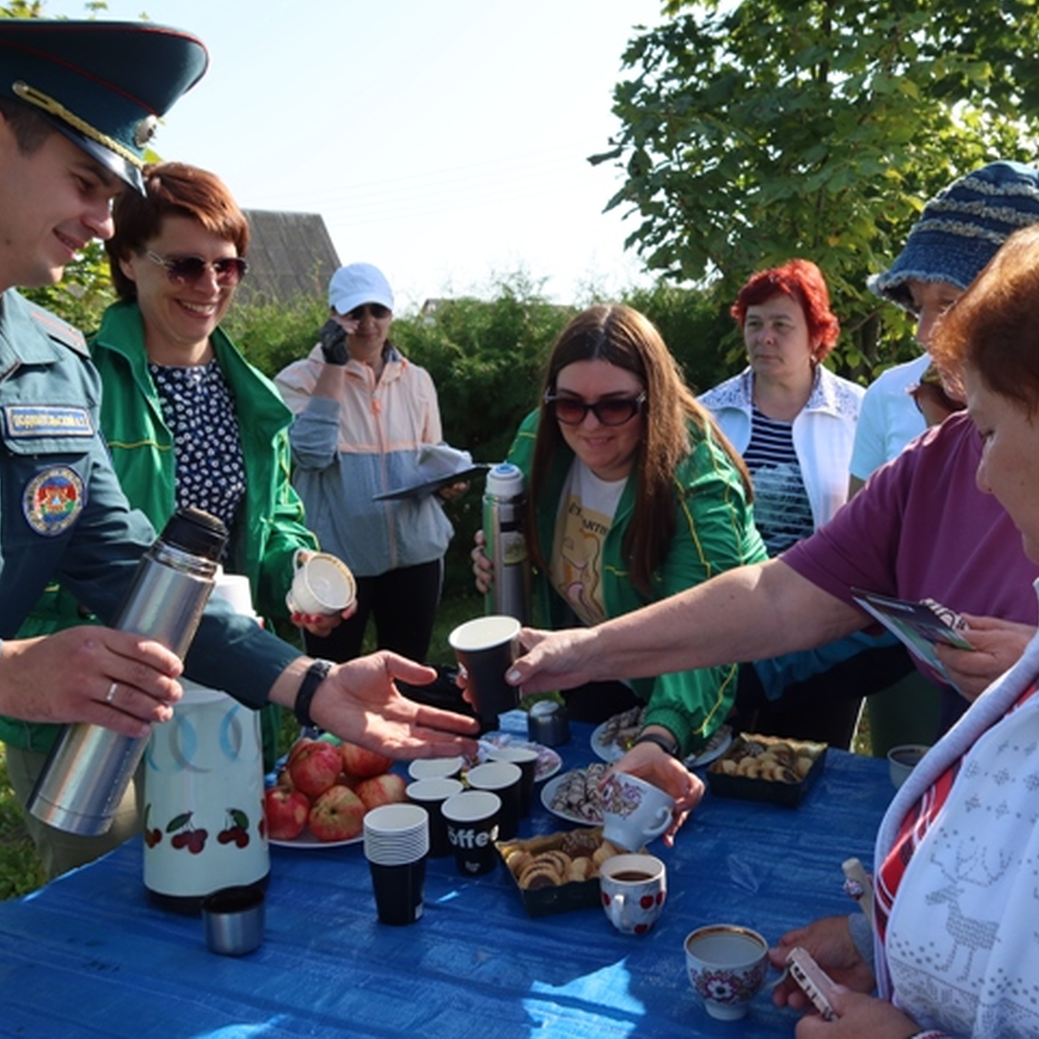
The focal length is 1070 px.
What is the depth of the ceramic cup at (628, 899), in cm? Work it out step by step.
Opposite edges: (632, 853), (632, 935)
Physical span ≈ 14.3 cm
Span in the image = 935 − 853 = 82 px
Distance from the camera = focal length × physical span ÷ span in the image = 1070 × 14.3 ÷ 82 = 186.6 cm
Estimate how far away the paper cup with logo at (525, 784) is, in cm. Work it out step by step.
Opposite edges: (488, 748), (529, 816)
Physical span ≈ 17.8 cm
Span in the image = √((529 − 488)² + (816 − 748)²) = 79 px
Distance from the camera = focal length × physical span ÷ span in the image = 1070 × 17.8 ÷ 79 = 241.1 cm
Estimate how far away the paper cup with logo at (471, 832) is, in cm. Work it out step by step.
Opposite edges: (470, 790), (470, 876)
Physical span ≈ 16.9 cm
Span in the image = 876 − 790 = 86 px
Distance from the camera = focal length × physical span ÷ span in the image = 1070 × 16.9 ÷ 86 = 210.3 cm
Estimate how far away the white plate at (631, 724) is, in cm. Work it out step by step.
Opposite edges: (590, 734), (733, 740)
Physical span ≈ 36.8 cm
Span in the image = √((733 − 590)² + (740 − 734)²) = 143 px
Distance from the camera = focal length × physical span ÷ span in the image = 1070 × 36.8 ÷ 143 = 275.4 cm
